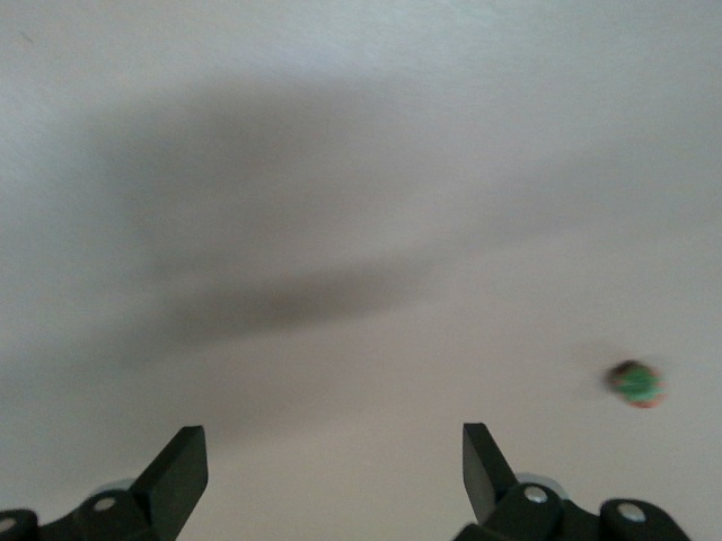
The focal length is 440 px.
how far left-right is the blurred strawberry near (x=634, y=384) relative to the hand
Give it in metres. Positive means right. 0.212
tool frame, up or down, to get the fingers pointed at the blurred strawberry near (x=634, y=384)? down
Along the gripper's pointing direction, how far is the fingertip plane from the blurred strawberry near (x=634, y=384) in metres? 0.150
